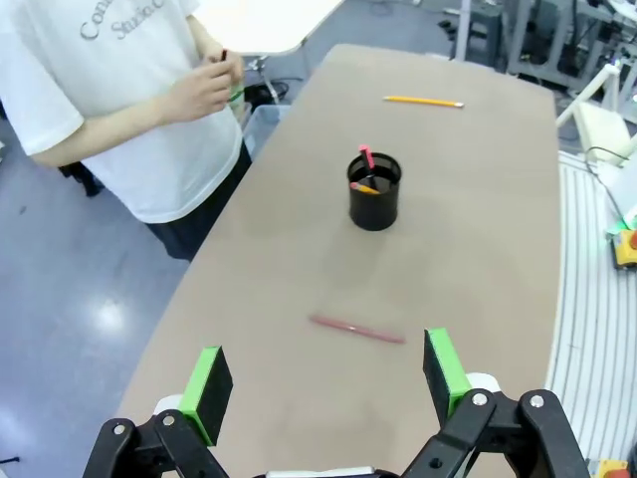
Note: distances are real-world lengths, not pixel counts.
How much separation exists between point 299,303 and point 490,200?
0.380m

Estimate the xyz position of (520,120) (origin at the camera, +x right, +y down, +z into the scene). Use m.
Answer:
(0.443, -0.278, 0.692)

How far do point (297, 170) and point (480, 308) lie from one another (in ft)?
1.342

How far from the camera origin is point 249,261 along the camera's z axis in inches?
23.22

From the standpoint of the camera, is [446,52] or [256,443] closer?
[256,443]

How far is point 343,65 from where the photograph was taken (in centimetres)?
83.9

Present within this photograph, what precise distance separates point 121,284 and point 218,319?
1461 millimetres

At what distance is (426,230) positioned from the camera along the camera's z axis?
1.912ft

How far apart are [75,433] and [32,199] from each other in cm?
186.1

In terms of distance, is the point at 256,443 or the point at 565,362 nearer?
the point at 256,443

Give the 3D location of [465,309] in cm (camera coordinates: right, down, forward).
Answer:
(21.6, 9.6, 51.0)

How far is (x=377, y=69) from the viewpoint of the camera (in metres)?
0.819

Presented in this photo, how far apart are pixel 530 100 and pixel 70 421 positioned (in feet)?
7.370

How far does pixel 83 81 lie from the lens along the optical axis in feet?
1.522

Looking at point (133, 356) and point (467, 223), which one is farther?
point (133, 356)

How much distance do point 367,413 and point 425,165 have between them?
447 mm

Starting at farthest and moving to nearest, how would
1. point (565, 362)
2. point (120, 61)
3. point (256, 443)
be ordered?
point (565, 362), point (120, 61), point (256, 443)

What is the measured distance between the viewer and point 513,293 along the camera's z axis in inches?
20.13

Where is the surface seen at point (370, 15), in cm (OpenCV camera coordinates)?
(44.9, -211.2, 283.9)

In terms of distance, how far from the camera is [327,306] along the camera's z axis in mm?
538

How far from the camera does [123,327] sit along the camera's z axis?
157.7 cm

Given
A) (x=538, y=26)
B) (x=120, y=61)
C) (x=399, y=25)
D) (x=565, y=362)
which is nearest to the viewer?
(x=120, y=61)

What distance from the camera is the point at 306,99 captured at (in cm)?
78.3
